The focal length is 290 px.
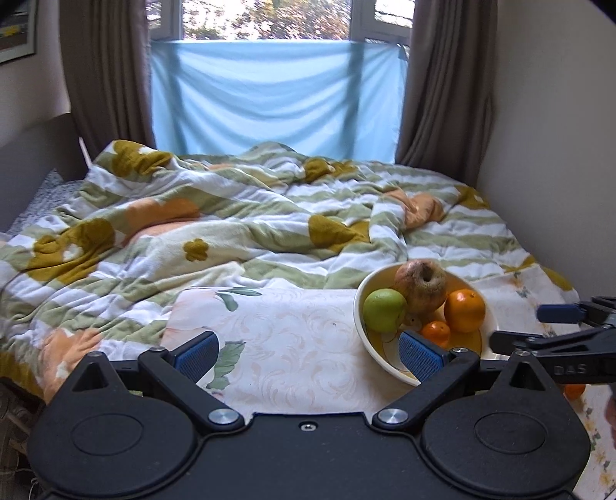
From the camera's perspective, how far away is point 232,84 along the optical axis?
117.3 cm

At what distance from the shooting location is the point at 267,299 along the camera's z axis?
374 millimetres

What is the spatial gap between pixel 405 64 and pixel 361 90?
28.5 centimetres

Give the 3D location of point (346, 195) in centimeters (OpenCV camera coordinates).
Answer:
(13.1, -25.3, 97.0)

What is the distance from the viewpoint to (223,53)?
1056 mm

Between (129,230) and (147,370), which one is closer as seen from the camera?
(147,370)

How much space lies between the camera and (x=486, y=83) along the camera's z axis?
95.7cm

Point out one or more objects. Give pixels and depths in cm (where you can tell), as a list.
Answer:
- wall (558, 154)
- bowl (362, 327): 30.7 cm

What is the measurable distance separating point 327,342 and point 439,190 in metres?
0.922

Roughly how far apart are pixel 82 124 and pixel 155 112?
0.411 metres

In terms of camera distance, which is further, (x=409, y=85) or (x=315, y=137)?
(x=315, y=137)

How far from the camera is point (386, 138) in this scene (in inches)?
55.63

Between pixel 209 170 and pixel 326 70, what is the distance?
0.816 meters

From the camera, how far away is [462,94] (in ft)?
3.470

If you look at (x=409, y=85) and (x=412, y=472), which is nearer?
(x=412, y=472)

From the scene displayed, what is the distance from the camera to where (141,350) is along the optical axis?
18.56 inches

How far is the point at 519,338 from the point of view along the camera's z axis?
0.153 m

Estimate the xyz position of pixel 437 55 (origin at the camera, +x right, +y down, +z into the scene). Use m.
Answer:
(0.584, -0.963, 0.932)
